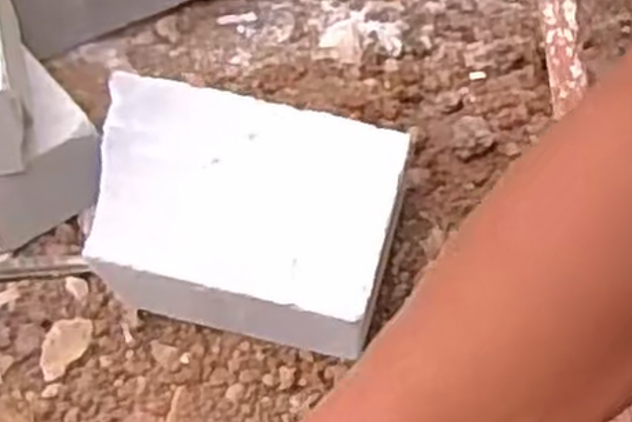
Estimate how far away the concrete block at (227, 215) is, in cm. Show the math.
Edges: (98, 179), (392, 239)
Physical span ≈ 27.8 cm
Span in the image = √((392 − 98)² + (239 − 179)²) = 300 px
Focal length ≈ 940 px
Distance = focal length × physical span ÷ span in the image = 940 × 27.8 ÷ 300 = 87.1 cm
